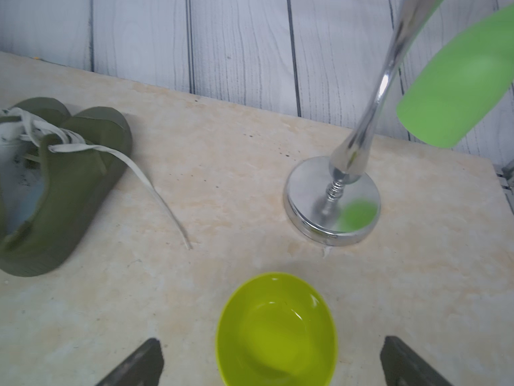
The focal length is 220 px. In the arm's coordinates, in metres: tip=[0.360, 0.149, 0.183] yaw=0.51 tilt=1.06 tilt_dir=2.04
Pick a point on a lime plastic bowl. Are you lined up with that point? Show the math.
Lime plastic bowl: at (275, 323)
Going straight down, the gripper lands at: (263, 360)
Gap right in the image ≈ 0.014 m
Gap up in the image ≈ 0.032 m
Image right, in the arm's axes = (cos(yaw), sin(yaw)) = (cos(0.51), sin(0.51)) = (0.873, 0.488)
Image up, in the arm's axes = (-sin(yaw), cos(yaw)) = (-0.488, 0.873)
Move = gap right × image right + gap up × image up = 0.014 × (0.873, 0.488) + 0.032 × (-0.488, 0.873) = (-0.003, 0.035) m
Target = tip + move = (0.360, 0.149) + (-0.003, 0.035) = (0.357, 0.184) m
Distance to move = √((-0.003)² + 0.035²) = 0.035 m
Lined up (within 0.02 m)? 0.035 ≥ 0.02, so no
